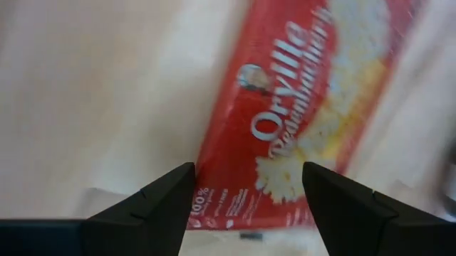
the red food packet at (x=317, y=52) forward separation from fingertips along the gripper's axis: 2.4 centimetres
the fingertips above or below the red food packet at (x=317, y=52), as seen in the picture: below
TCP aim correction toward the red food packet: right: 3.3 centimetres, up: 5.3 centimetres
